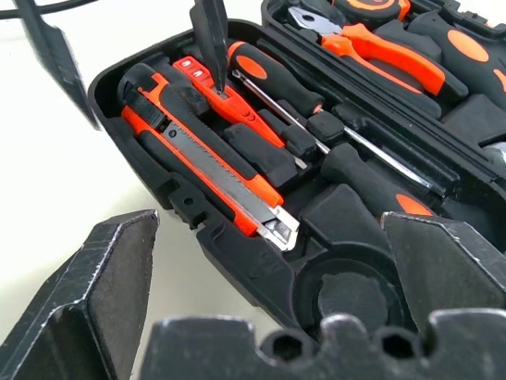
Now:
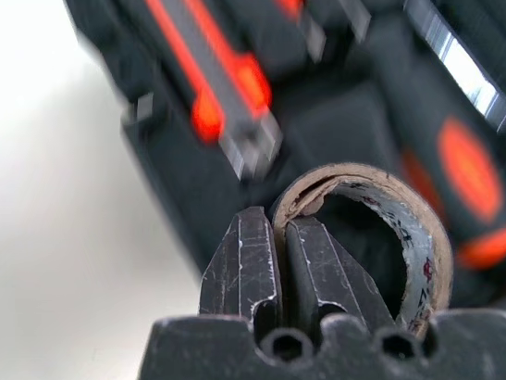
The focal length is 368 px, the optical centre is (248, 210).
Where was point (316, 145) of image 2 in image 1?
[324, 223]
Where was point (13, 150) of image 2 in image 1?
hidden
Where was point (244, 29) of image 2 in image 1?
[252, 161]
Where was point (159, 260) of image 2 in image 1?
hidden
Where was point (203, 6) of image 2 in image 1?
[222, 151]
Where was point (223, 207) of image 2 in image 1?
[275, 275]
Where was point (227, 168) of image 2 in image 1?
[271, 249]
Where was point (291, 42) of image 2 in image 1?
[285, 164]
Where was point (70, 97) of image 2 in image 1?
hidden
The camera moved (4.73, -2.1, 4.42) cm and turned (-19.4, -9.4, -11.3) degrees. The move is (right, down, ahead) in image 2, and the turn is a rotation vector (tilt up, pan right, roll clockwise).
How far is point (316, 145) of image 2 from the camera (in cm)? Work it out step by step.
Same point in image 1: (324, 223)
Lens distortion: small
Without the rotation = (324, 223) rotated by (19.4, 9.4, 11.3) degrees = (403, 116)
Shift in x = 403 − 316 = 87 px
Pixels from centre = 403 − 248 = 155 px
Depth = (focal length × move right − pixels from centre × move ahead) / shift = (368 × 4.73 − 155 × 4.42) / 87 = (1740.64 − 685.1) / 87 = 1055.54 / 87 = 12.1 cm
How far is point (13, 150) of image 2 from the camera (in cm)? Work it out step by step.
Same point in image 1: hidden, so can't triangulate
Depth by eye ≈ 15.2 cm
